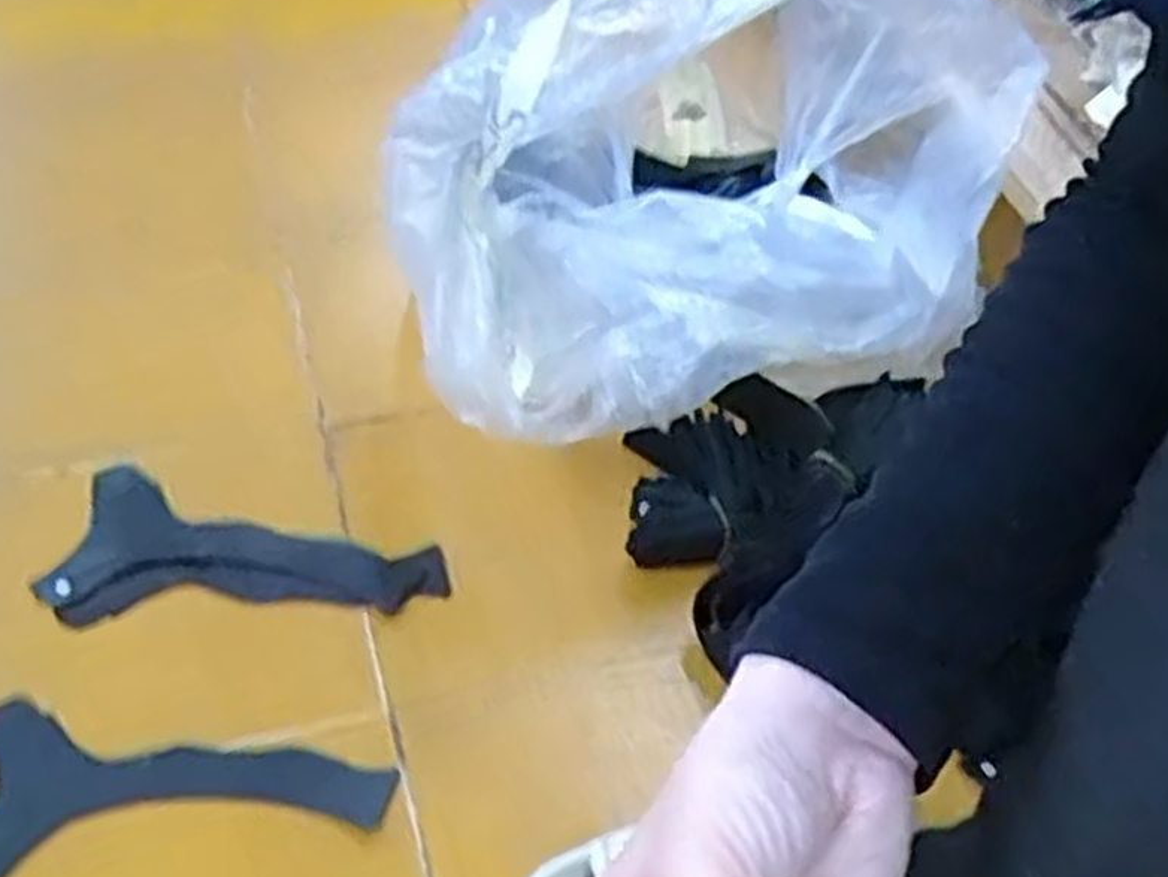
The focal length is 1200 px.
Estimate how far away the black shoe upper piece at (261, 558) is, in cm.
63.5
